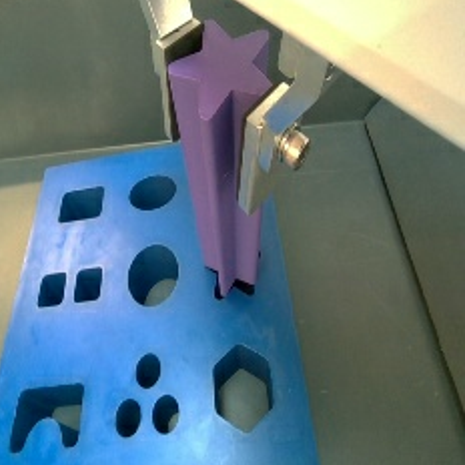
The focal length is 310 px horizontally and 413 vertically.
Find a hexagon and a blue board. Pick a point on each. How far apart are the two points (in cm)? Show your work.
Hexagon: at (243, 385), depth ≈ 25.9 cm
Blue board: at (119, 321), depth ≈ 24.6 cm
Offset in the image plane ≈ 10.9 cm
Depth offset = 25.9 − 24.6 = 1.3 cm
Total distance = √(offset in the image plane² + depth offset²) = √(10.9² + 1.3²) = 11.0 cm
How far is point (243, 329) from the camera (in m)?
0.23
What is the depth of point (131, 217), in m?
0.29
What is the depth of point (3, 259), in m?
0.35
